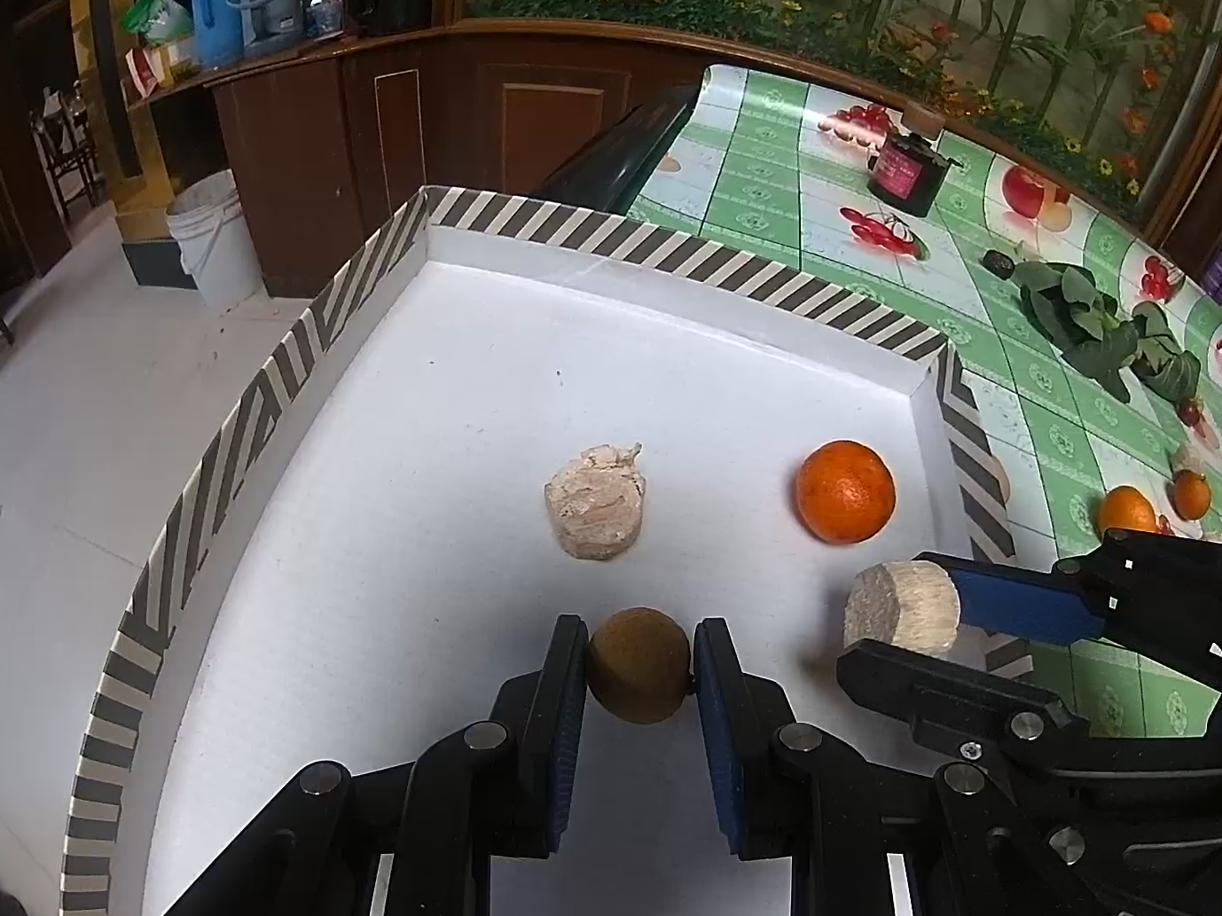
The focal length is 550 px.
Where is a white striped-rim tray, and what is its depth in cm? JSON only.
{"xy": [503, 220], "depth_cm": 18.7}
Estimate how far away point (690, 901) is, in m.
0.109
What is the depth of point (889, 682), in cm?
11.0
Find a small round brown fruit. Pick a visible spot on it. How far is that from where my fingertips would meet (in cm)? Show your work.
Where the fingertips would meet: pixel (636, 649), depth ≈ 13.1 cm
Small round brown fruit: pixel (639, 664), depth ≈ 10.9 cm
Ahead = object depth - fingertip depth = 10.9 - 13.1 = -2.2 cm
Right of the fingertips ≈ 0.1 cm
Down from the fingertips ≈ -0.2 cm
Total distance = √(ahead² + right² + down²) = √((-2.2)² + 0.1² + (-0.2)²) = 2.2 cm
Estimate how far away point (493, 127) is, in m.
1.018
